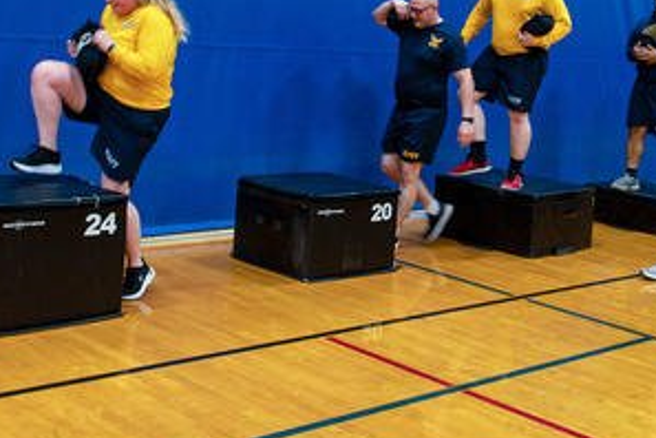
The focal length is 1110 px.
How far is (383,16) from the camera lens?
689 centimetres

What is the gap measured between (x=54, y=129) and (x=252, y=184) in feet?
4.43

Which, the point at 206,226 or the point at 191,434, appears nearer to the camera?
the point at 191,434

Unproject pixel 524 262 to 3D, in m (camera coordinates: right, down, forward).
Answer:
(1.21, 0.26, 7.01)

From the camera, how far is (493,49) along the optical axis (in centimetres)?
766

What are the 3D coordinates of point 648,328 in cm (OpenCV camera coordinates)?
(157, 53, 566)

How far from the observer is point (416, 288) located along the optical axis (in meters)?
6.06

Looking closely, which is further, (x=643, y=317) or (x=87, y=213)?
(x=643, y=317)

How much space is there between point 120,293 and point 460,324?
64.6 inches

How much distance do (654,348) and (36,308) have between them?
282 cm

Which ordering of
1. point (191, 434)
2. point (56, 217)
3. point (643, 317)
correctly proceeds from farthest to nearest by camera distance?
point (643, 317), point (56, 217), point (191, 434)

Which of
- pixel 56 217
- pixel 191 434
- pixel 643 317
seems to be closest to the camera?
pixel 191 434

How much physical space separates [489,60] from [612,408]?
3.75 metres

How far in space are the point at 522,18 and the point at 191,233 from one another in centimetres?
261

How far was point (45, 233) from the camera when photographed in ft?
15.0

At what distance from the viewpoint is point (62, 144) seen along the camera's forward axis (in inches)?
242

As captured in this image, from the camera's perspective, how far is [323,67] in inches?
290

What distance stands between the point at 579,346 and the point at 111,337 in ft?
7.02

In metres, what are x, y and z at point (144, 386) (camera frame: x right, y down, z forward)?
(-0.68, 0.62, 4.15)

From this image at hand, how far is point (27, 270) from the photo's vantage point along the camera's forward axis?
14.9 feet

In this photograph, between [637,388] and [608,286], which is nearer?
[637,388]

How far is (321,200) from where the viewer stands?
5903 millimetres

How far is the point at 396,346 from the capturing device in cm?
497
